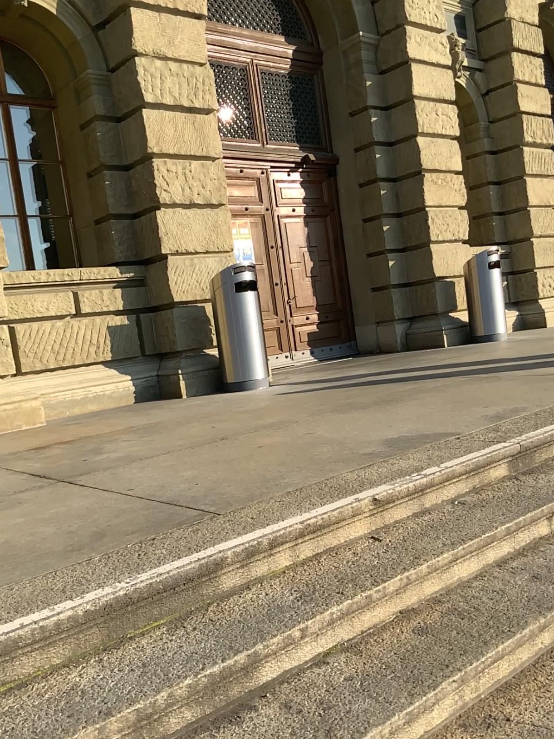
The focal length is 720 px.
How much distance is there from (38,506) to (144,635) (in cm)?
102

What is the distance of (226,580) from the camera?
7.12 feet

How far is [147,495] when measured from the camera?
2.81 meters

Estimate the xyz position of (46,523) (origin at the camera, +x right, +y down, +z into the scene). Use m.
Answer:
(-0.81, 0.54, 2.53)

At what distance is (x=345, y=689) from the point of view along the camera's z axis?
1.80 m

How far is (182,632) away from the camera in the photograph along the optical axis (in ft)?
6.26

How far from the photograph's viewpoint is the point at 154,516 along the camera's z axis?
254cm

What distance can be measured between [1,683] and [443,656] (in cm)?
112

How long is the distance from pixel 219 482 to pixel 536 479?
4.29 feet

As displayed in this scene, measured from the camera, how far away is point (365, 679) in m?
1.84

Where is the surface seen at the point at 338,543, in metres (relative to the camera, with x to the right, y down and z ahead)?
(0.21, 0.59, 2.42)

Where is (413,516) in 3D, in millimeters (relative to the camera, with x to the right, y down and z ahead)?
(499, 540, 2645)

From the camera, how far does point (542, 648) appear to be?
6.95ft

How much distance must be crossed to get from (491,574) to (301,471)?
90cm

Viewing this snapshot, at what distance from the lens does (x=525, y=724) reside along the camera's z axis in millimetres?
1800

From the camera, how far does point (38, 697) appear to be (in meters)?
1.64
